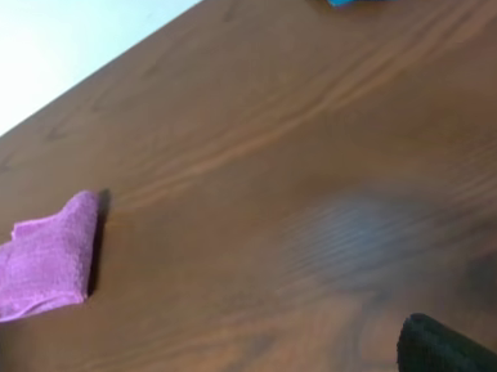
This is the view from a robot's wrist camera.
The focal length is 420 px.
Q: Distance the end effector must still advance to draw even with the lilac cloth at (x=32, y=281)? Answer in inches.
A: approximately 11.0 in
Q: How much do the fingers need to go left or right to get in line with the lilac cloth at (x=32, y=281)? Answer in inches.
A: left: 6.6 in
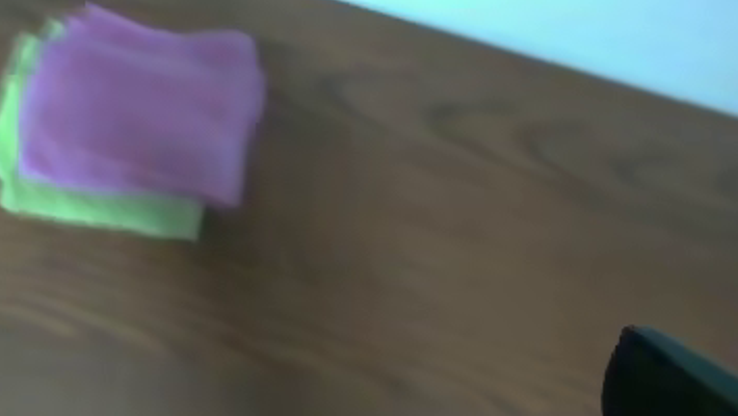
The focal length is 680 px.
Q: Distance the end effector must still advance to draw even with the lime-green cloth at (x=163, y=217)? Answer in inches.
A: approximately 12.9 in
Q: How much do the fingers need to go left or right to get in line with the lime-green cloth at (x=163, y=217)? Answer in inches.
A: left: 3.5 in
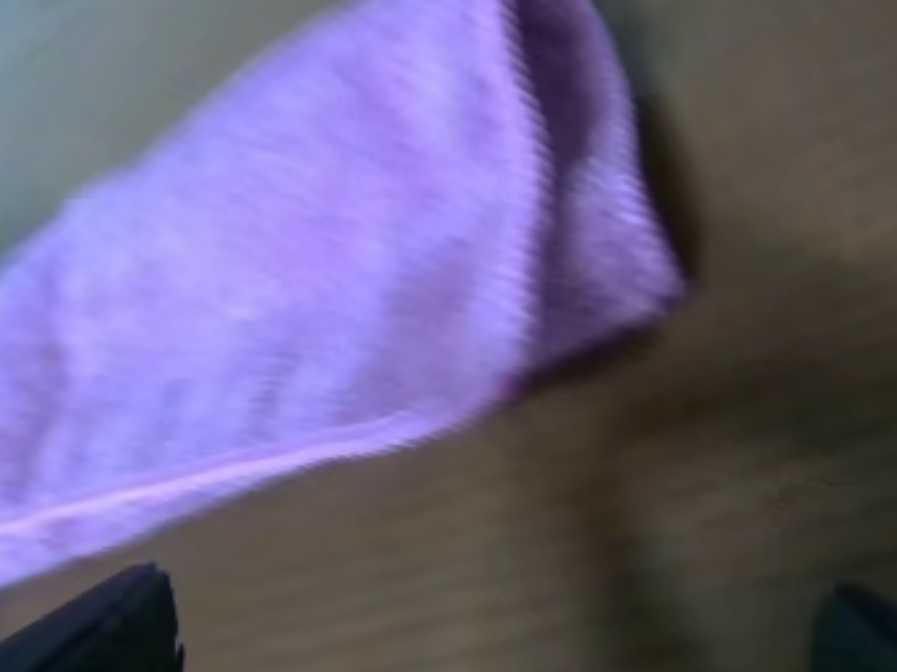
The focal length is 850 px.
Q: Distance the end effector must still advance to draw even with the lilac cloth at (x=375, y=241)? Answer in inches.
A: approximately 3.1 in
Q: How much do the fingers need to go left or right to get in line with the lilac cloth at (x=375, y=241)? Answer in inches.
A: left: 0.9 in
